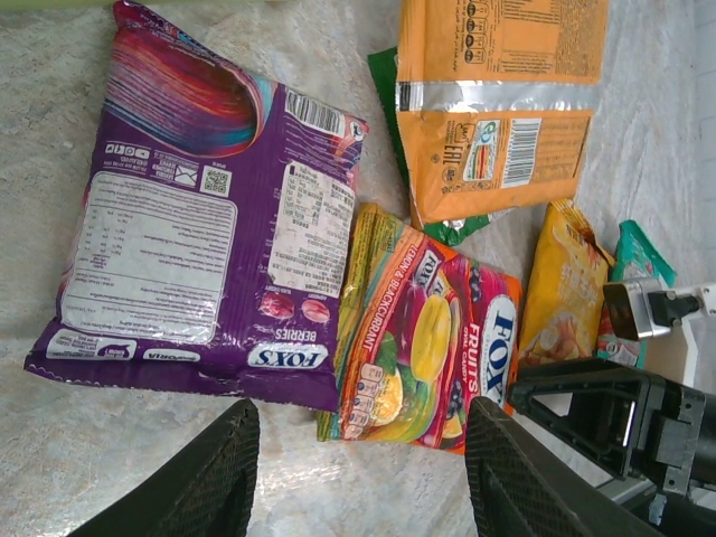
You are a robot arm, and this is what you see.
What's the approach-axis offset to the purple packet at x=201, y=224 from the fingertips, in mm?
~101 mm.
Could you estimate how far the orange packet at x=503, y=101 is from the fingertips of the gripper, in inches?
~9.2 in.
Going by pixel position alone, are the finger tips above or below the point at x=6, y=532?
Above.
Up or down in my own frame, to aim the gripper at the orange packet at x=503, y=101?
Up.
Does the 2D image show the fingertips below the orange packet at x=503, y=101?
Yes.
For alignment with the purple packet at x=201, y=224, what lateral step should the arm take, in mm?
Left 66 mm.
